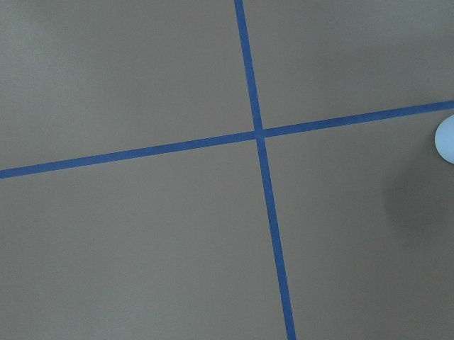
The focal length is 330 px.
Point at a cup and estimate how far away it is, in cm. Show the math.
Location: (447, 139)
Endpoints: (444, 120), (444, 159)
Span in pixels = 159 − 120 = 39 px
Actual span ≈ 4.5 cm
Depth = focal length × actual span / span in pixels = 330 × 4.5 / 39 = 38.1 cm
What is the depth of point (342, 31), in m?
0.391
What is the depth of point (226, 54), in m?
0.393
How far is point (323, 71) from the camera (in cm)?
39.0
